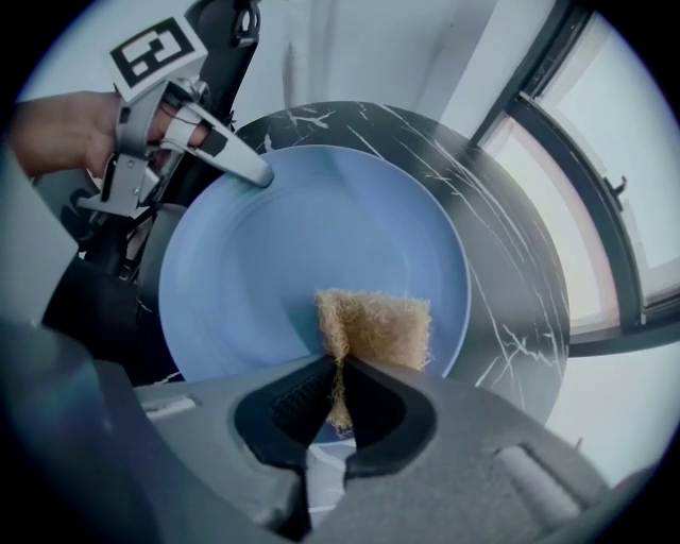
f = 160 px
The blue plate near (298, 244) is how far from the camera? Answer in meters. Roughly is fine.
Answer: About 0.14 meters
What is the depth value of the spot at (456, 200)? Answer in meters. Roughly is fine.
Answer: About 0.19 meters
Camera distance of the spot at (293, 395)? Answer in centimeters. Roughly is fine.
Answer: About 6 centimeters
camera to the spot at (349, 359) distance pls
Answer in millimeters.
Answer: About 97 millimeters
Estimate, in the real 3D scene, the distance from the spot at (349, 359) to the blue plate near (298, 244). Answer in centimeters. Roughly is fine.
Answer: About 10 centimeters
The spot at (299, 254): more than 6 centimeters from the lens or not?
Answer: Yes
